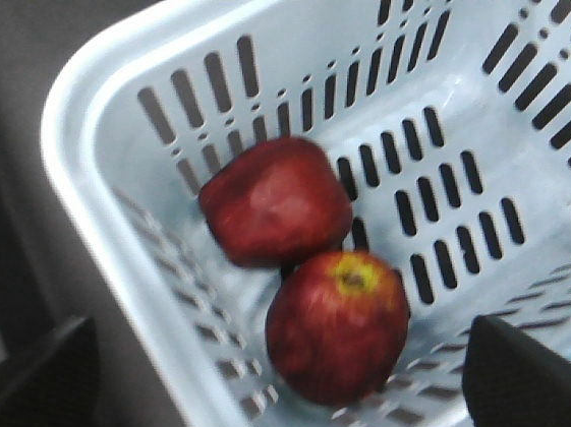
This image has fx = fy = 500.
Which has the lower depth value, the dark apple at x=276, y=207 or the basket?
The dark apple.

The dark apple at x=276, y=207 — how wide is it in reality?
7.7 cm.

